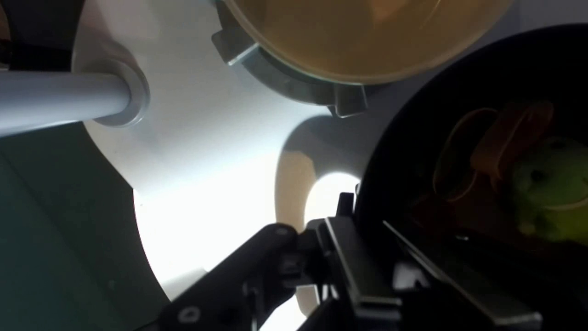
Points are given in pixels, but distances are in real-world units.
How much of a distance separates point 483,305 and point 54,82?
0.565 feet

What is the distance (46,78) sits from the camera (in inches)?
5.48

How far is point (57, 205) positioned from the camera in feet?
3.28

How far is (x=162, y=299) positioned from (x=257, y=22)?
1164mm

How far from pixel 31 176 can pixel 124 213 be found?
0.28m

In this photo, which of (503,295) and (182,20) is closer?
(503,295)

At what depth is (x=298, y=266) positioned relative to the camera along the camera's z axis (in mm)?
115

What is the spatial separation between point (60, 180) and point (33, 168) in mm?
79

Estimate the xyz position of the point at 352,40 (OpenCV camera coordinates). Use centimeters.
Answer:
(2.6, -5.8, 15.3)

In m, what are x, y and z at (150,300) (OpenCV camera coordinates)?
(-0.475, 0.435, 1.103)

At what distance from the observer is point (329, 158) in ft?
0.73

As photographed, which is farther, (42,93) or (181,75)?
(181,75)

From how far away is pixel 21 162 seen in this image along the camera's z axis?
967 millimetres

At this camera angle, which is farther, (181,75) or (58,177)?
(58,177)

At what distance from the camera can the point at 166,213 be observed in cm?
23.1

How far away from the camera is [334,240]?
0.357ft

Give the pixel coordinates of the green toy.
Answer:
[565, 169]

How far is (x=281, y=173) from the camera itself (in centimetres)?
22.6
